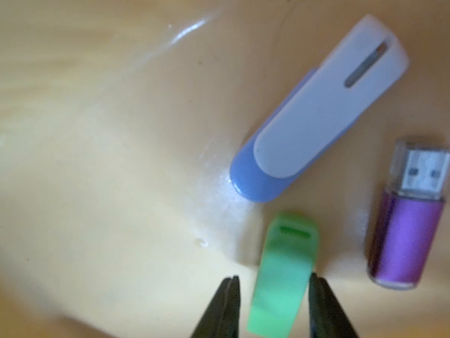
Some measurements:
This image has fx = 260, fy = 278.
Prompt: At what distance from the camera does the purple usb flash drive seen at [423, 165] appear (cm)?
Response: Close to 7.3 cm.

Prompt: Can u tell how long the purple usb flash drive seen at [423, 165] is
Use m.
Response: 0.047 m, roughly.

